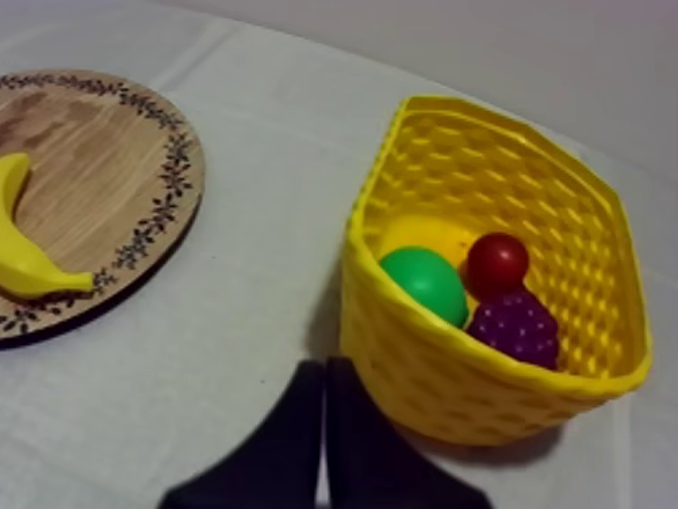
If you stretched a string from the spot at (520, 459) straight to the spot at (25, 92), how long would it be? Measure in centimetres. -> 49.1
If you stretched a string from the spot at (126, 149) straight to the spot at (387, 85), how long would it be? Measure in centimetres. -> 29.9
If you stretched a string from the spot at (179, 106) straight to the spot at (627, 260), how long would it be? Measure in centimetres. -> 38.2
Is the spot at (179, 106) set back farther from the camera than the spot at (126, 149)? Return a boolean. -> True
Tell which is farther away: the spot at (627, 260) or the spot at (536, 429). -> spot at (627, 260)
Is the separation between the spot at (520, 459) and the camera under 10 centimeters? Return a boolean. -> False
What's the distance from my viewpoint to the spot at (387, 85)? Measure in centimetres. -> 55.7
